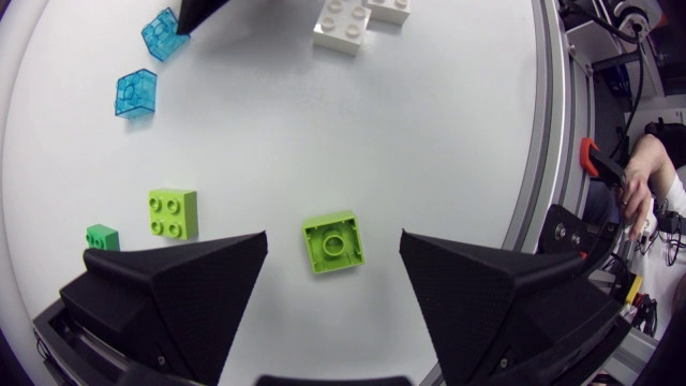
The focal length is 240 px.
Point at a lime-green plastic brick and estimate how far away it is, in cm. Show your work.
Location: (329, 231)
Edges: (307, 247), (358, 236)
Apparent span = √((358 - 307)² + (247 - 236)²) = 52 px
Actual span ≈ 3.2 cm
Distance = focal length · actual span / apparent span = 240 · 3.2 / 52 = 14.8 cm
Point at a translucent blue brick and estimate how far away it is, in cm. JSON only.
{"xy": [136, 85], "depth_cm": 12.7}
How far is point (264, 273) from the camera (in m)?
0.16
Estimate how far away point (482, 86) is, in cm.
16.2
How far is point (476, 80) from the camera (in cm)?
16.1
